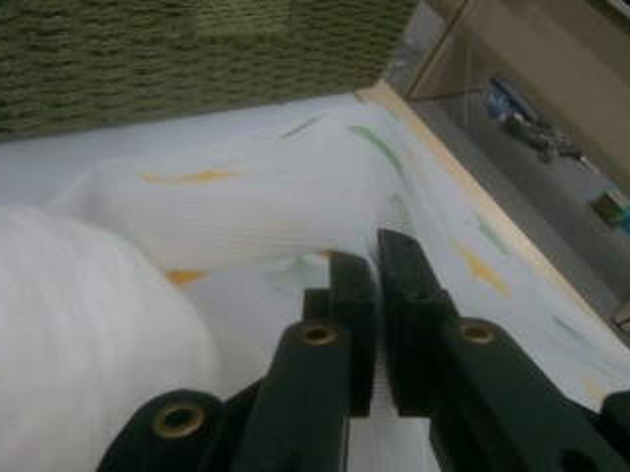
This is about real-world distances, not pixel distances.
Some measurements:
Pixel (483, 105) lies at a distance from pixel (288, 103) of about 1989 mm.
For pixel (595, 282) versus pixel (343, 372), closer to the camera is pixel (343, 372).
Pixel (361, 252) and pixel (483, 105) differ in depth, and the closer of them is pixel (361, 252).
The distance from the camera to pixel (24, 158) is 274 mm.
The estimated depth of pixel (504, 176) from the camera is 1830 mm.
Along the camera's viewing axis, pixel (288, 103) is 400 mm out.
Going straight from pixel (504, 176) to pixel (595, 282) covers 558 mm.
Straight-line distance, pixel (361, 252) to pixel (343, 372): 54 mm.
